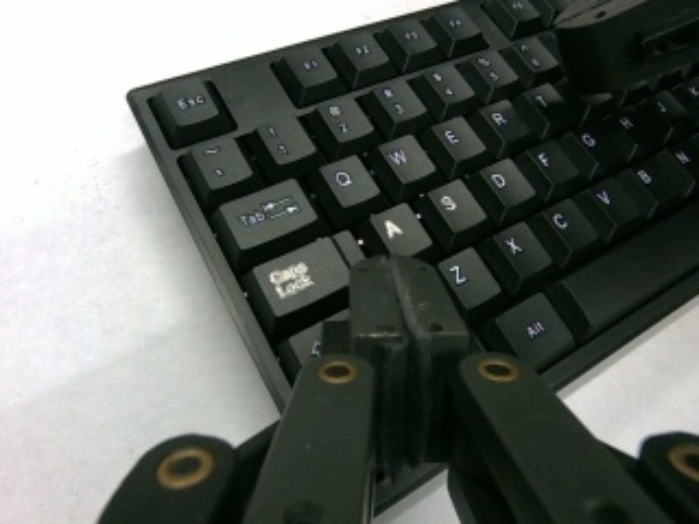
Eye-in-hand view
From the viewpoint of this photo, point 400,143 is 136 mm away.
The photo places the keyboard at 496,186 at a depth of 135 mm.
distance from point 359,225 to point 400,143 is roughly 29 mm
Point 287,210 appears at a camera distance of 122 mm.
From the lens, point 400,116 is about 140 mm away.
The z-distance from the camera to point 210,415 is 116 mm.
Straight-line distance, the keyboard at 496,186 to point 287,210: 60 mm.
